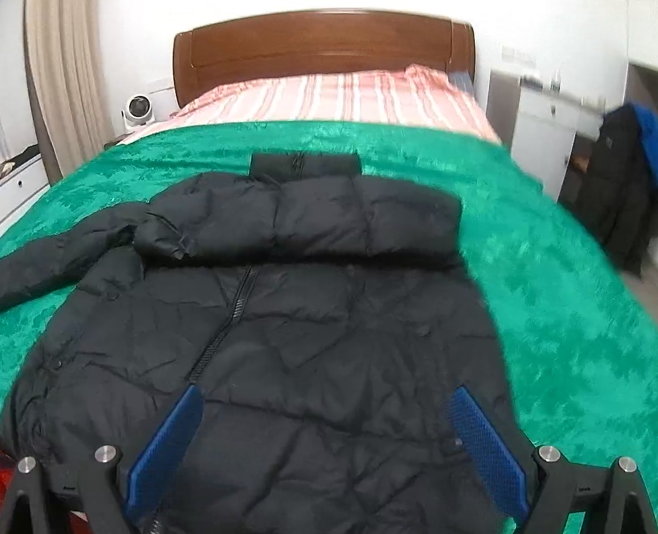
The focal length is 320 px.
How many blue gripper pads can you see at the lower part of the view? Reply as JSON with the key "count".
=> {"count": 2}
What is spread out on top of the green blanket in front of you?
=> A black puffer jacket
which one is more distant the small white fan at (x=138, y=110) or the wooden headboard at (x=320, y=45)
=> The small white fan
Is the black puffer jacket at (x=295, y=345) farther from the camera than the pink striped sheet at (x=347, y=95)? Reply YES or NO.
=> NO
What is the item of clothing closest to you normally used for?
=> Keeping warm in cold weather
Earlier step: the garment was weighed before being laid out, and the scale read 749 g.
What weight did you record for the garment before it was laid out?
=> The garment weighed 749 g.
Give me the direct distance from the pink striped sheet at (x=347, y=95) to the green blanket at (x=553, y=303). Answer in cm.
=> Approx. 150.4 cm
